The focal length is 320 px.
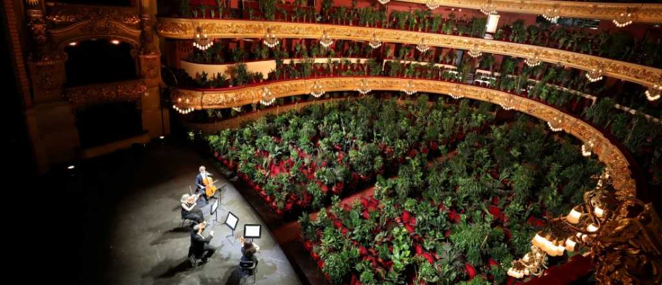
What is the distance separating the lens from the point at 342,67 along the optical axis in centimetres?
2050

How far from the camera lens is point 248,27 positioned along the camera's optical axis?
1505cm

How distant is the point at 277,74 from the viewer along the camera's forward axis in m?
17.2

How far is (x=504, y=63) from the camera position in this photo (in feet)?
72.1

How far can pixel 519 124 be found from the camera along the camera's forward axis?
18906mm

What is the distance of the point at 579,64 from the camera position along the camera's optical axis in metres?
17.3

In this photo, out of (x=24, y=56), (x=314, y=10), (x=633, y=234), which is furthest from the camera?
(x=314, y=10)

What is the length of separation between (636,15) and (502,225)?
12343mm

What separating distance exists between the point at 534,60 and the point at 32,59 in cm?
2317

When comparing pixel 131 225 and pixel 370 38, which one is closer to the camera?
pixel 131 225

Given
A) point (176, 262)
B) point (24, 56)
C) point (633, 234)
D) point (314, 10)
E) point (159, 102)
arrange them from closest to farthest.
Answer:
point (633, 234), point (176, 262), point (24, 56), point (159, 102), point (314, 10)

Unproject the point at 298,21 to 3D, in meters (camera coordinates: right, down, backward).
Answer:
(-1.71, -6.50, -17.30)

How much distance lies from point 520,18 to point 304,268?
22105mm

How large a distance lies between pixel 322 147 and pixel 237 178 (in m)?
4.38

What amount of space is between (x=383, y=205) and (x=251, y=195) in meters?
4.94

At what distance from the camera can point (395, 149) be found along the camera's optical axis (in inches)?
632

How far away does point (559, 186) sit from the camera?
1421cm

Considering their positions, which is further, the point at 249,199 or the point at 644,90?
the point at 644,90

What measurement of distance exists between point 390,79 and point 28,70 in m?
17.9

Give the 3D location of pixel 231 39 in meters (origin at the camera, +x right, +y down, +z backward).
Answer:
(-5.35, -5.52, -17.28)

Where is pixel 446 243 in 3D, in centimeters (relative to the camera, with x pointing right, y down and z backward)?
(369, 321, -1031)

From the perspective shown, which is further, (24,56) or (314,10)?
(314,10)

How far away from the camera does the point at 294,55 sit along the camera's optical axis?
761 inches
